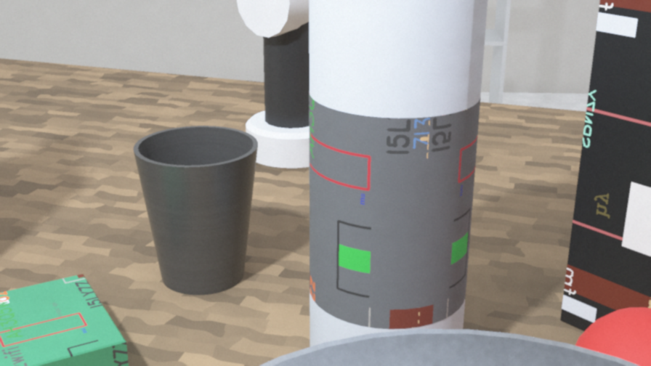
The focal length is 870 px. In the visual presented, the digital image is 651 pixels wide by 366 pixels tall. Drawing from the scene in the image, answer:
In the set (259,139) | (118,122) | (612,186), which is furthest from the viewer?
(118,122)

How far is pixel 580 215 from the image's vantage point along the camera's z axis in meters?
0.50

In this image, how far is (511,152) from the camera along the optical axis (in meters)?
0.82

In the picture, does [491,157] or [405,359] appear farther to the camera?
[491,157]

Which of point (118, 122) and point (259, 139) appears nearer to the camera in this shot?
point (259, 139)

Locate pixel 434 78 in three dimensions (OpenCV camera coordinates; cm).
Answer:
(5.1, -4.9, 40.2)

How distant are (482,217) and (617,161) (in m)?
0.21

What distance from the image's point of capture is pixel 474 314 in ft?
1.78

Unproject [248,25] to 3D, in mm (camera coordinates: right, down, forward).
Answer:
(-67, -136, 746)

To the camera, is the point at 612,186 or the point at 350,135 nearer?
the point at 350,135

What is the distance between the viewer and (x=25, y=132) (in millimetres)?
863

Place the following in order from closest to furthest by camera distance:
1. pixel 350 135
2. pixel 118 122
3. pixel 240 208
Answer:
1. pixel 350 135
2. pixel 240 208
3. pixel 118 122

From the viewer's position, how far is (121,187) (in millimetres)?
731

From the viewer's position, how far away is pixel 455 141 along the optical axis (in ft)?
1.39

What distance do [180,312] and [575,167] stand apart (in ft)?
1.34

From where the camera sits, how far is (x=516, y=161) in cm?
79.5

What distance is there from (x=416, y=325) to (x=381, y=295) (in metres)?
0.03

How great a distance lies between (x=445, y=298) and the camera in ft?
1.49

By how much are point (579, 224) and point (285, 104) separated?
1.078ft

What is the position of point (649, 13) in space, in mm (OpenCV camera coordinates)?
(166, -87, 442)

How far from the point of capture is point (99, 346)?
45.2 cm

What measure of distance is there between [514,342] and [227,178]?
26.4 centimetres

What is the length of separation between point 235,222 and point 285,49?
0.24m
